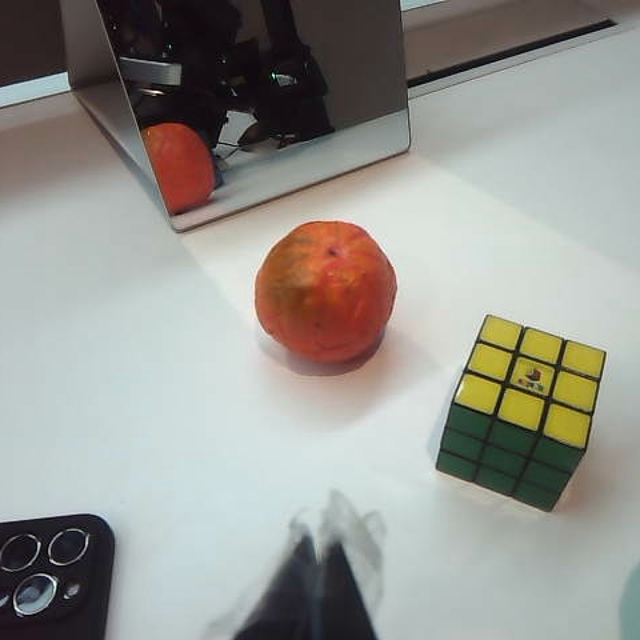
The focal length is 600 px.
(1) Can I get the width of the orange-red fruit? [millimeters]
Solution: 71 mm
(2) Camera distance of the shiny metal panel? [millimeters]
Solution: 418 mm
